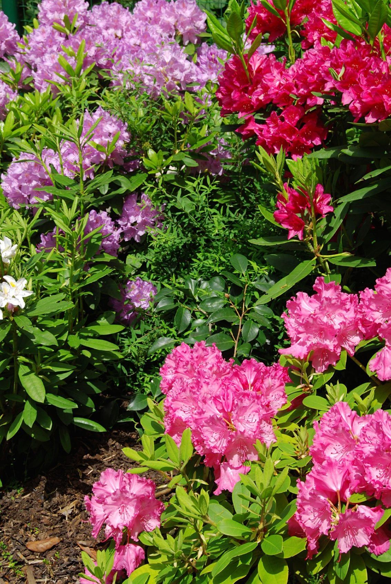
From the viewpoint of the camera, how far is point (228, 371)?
70.9 inches

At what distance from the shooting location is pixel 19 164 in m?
2.76

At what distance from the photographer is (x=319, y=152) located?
213 centimetres

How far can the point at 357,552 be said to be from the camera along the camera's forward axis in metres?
1.45

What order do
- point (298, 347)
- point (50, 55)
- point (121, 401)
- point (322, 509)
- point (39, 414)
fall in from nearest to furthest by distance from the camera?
1. point (322, 509)
2. point (298, 347)
3. point (39, 414)
4. point (121, 401)
5. point (50, 55)

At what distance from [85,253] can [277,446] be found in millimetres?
1216

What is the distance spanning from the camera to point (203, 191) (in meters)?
2.89

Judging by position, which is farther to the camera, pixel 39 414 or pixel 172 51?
pixel 172 51

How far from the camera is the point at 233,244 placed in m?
2.58

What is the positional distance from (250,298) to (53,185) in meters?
1.04

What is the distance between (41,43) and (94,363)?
2300 millimetres

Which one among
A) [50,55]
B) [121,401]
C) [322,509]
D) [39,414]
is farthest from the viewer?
[50,55]

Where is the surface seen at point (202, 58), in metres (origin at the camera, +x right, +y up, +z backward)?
(0.04, 1.33, -3.36)

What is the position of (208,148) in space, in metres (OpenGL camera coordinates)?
(0.06, 0.70, -2.87)

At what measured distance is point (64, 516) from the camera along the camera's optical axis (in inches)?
89.1

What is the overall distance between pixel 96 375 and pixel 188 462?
0.76 meters

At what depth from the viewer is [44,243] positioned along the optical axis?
108 inches

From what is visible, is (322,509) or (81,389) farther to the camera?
(81,389)

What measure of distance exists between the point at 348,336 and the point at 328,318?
0.30 feet

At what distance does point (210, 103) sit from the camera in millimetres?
3154

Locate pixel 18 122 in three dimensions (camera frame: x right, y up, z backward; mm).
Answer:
(-945, 905, -3135)

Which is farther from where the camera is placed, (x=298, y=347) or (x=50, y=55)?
(x=50, y=55)

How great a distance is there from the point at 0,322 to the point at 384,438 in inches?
54.0
